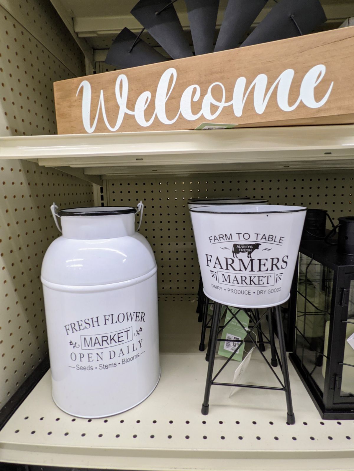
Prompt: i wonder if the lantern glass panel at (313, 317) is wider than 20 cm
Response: No

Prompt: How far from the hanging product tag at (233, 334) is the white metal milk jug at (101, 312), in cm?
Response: About 27.9 cm

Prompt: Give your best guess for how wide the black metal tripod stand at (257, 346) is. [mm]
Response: About 178 mm

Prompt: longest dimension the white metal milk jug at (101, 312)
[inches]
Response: About 12.8 in

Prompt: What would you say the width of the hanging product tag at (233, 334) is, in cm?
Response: About 4.7 cm

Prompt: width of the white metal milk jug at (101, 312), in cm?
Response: About 17.1 cm

